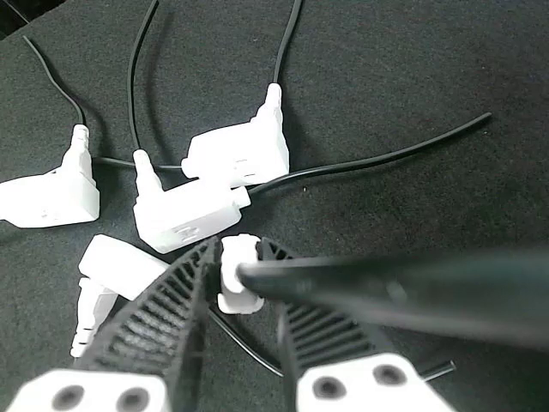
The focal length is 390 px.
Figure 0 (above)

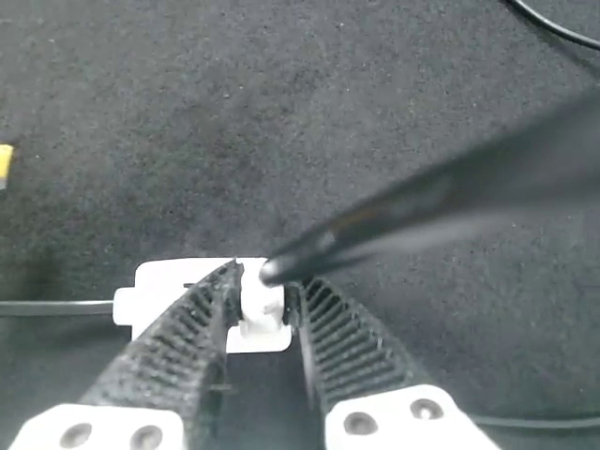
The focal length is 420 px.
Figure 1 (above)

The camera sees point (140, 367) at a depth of 0.087 m.
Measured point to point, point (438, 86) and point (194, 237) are 0.113 m apart.
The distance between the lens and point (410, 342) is 0.149 m.
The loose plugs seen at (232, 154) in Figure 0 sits 0.195 m from the camera.
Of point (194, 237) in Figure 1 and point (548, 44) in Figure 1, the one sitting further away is point (548, 44) in Figure 1.
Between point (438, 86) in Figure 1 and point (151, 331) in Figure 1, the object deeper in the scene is point (438, 86) in Figure 1.
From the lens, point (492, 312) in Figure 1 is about 0.152 m away.
